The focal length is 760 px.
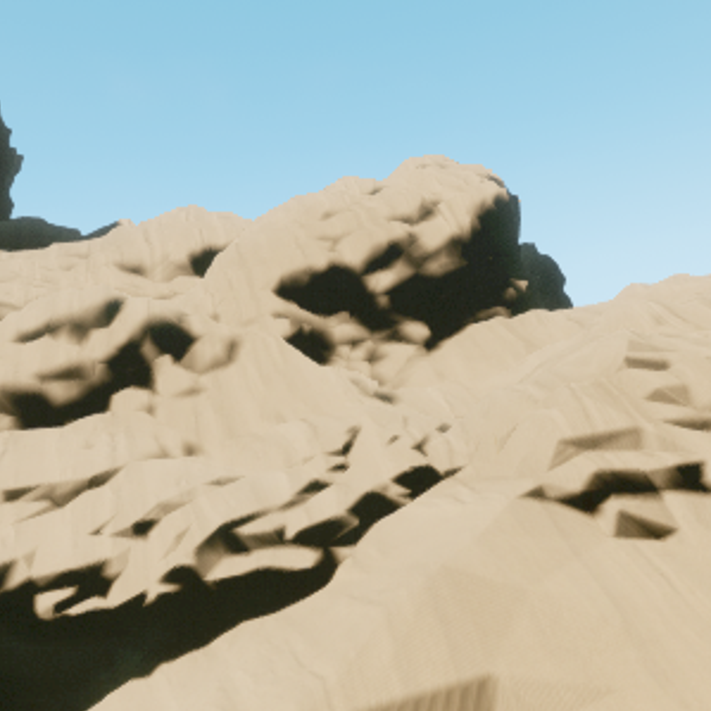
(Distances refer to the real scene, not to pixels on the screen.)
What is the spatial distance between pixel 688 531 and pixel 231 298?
712 inches

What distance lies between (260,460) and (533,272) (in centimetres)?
2980

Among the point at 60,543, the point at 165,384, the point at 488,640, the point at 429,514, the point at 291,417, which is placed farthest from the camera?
the point at 165,384

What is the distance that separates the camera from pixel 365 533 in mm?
18726

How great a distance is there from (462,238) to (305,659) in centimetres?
2238

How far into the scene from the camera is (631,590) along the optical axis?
604 inches

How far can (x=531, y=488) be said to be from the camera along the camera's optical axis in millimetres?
16855

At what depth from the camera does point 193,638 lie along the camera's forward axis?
743 inches

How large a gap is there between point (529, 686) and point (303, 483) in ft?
23.3

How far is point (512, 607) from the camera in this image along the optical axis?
14.8 meters

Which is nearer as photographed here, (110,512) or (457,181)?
(110,512)

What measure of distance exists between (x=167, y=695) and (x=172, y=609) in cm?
189

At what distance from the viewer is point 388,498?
19311 mm

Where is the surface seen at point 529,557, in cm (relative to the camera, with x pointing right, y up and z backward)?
(315, -359, -1558)

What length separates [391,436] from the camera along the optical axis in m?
20.8

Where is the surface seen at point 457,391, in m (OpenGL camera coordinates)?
(3.20, -0.93, -25.81)

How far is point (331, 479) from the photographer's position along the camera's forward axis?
66.1ft

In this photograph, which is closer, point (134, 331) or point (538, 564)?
point (538, 564)

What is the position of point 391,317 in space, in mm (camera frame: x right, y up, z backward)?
(1319, 1758, -31335)

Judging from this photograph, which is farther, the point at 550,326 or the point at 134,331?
the point at 550,326

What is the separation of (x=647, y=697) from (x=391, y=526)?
6.02m

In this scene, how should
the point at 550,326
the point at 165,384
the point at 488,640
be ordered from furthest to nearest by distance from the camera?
the point at 550,326
the point at 165,384
the point at 488,640

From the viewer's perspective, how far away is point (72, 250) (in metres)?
41.9
